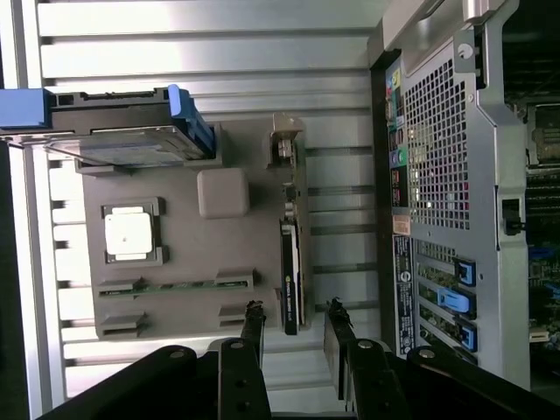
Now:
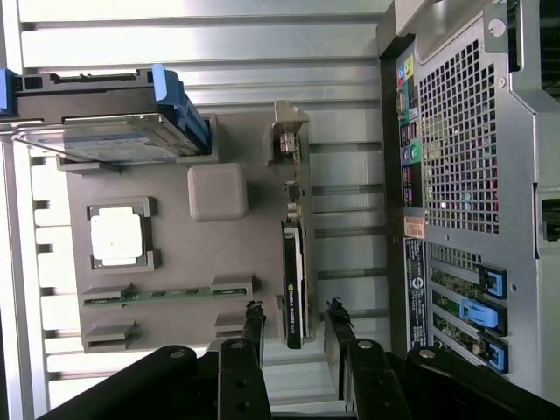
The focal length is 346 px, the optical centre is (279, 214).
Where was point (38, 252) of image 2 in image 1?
[55, 248]
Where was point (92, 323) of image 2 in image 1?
[105, 313]
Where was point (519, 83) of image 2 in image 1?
[485, 98]
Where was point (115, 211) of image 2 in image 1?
[127, 210]
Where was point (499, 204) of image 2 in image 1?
[469, 204]
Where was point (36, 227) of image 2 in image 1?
[53, 225]
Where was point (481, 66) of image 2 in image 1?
[455, 83]
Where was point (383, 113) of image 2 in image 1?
[374, 120]
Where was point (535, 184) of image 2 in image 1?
[496, 186]
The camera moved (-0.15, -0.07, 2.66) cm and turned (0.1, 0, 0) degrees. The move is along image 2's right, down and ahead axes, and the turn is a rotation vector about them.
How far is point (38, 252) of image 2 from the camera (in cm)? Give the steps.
Same point in image 1: (55, 248)
Lens distortion: small
Corrected for the turn = (55, 248) rotated by (-0.1, 0, 0) degrees = (55, 249)
Parallax in x = 55 - 38 = 17 px
Pixels from centre = 55 - 279 = -224 px
Depth = (focal length · move right - pixels from centre · move ahead) / parallax = (346 · (-0.15) - (-224) · 2.66) / 17 = (-51.9 - (-595.84)) / 17 = 543.94 / 17 = 32.0 cm
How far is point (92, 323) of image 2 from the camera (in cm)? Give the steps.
Same point in image 1: (105, 313)
Lens distortion: small
Corrected for the turn = (105, 313) rotated by (-0.1, 0, 0) degrees = (105, 314)
Parallax in x = 105 - 92 = 13 px
Pixels from centre = 105 - 279 = -174 px
Depth = (focal length · move right - pixels from centre · move ahead) / parallax = (346 · (-0.15) - (-174) · 2.66) / 13 = (-51.9 - (-462.84)) / 13 = 410.94 / 13 = 31.6 cm
